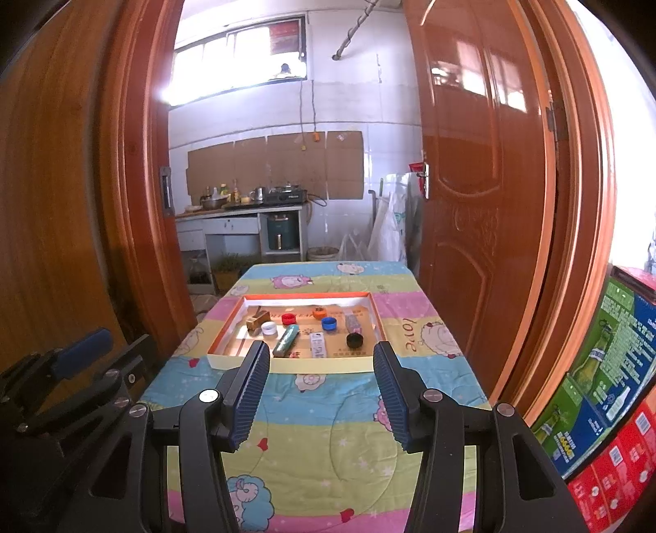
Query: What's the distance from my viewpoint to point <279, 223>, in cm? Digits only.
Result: 201
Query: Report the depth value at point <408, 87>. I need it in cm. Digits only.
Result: 183
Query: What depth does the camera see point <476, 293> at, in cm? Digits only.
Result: 75
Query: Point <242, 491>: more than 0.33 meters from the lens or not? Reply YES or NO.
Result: NO
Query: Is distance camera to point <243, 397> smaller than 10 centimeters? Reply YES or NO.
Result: YES
